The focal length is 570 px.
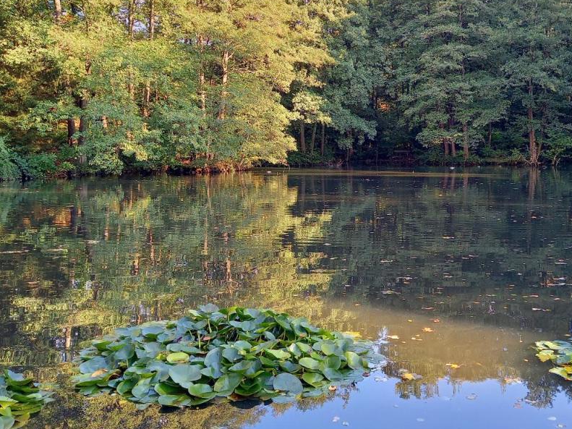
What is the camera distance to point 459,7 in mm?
32526

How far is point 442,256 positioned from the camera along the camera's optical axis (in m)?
7.55

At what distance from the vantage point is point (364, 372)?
13.1ft

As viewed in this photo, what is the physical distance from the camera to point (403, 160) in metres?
37.3

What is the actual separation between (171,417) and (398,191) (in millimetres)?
14171

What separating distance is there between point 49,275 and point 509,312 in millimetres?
5035

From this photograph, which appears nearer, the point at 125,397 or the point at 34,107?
the point at 125,397

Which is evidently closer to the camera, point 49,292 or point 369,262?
point 49,292

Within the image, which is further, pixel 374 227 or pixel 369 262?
pixel 374 227

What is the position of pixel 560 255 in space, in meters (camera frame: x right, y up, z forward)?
(3.70, -0.55, 7.40)

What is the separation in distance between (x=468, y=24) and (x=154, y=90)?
1904 centimetres

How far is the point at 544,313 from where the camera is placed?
4.99m

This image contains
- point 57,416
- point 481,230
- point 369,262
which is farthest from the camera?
point 481,230

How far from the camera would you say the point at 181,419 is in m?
3.41

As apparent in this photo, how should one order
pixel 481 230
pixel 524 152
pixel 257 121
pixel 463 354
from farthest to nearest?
pixel 524 152 > pixel 257 121 > pixel 481 230 > pixel 463 354

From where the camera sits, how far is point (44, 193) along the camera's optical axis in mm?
16350

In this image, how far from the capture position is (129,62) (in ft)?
68.7

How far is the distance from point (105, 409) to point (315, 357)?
4.42 feet

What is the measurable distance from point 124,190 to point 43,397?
14395mm

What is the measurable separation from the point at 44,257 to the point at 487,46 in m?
30.7

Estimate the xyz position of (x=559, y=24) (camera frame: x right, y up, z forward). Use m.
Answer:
(15.36, 10.68, 30.10)

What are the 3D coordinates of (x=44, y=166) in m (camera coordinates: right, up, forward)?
(-8.83, 1.80, 21.82)

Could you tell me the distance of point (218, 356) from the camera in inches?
152
